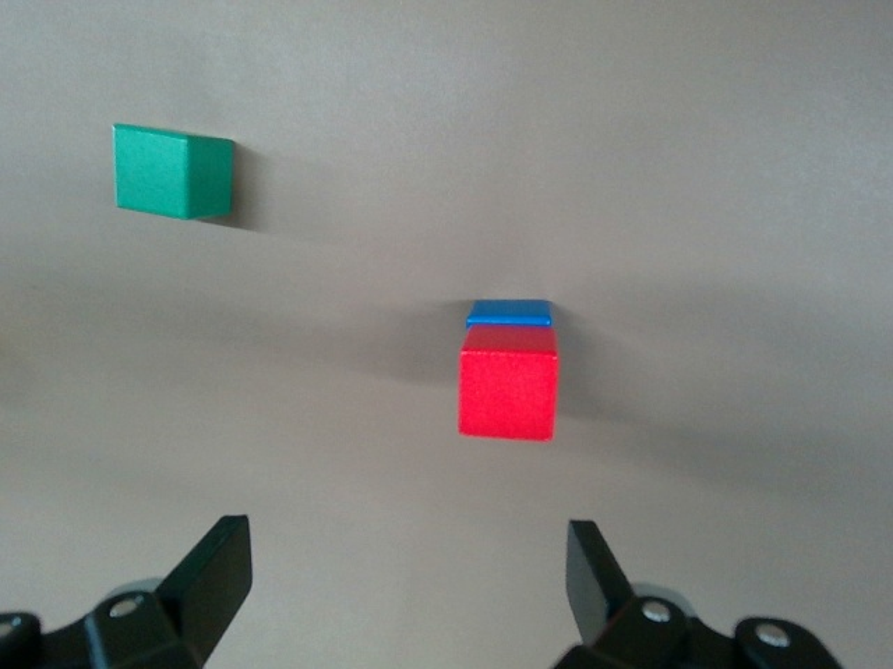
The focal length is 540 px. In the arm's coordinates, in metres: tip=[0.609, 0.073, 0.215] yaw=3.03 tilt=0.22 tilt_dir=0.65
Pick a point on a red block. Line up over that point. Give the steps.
Red block: at (508, 395)
Going straight down, the gripper lands at: (463, 391)
Gap right in the image ≈ 0.022 m
Gap up in the image ≈ -0.002 m
Image right, in the arm's axes = (cos(yaw), sin(yaw)) = (cos(3.03), sin(3.03)) = (-0.994, 0.111)
Image up, in the arm's axes = (-sin(yaw), cos(yaw)) = (-0.111, -0.994)
Move = gap right × image right + gap up × image up = 0.022 × (-0.994, 0.111) + (-0.002) × (-0.111, -0.994) = (-0.022, 0.004) m
Goal = tip + move = (0.609, 0.073) + (-0.022, 0.004) = (0.587, 0.077) m
Length of the move = √((-0.022)² + 0.004²) = 0.022 m
Already lined up (within 0.02 m)? 0.022 ≥ 0.02, so no
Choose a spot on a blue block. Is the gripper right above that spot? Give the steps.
Blue block: at (508, 314)
Going straight down, the gripper lands at: (463, 391)
Gap right in the image ≈ 0.020 m
Gap up in the image ≈ 0.028 m
Image right, in the arm's axes = (cos(yaw), sin(yaw)) = (cos(3.03), sin(3.03)) = (-0.994, 0.111)
Image up, in the arm's axes = (-sin(yaw), cos(yaw)) = (-0.111, -0.994)
Move = gap right × image right + gap up × image up = 0.020 × (-0.994, 0.111) + 0.028 × (-0.111, -0.994) = (-0.023, -0.026) m
Goal = tip + move = (0.609, 0.073) + (-0.023, -0.026) = (0.586, 0.047) m
Length of the move = √((-0.023)² + (-0.026)²) = 0.035 m
Lined up (within 0.02 m)? 0.035 ≥ 0.02, so no
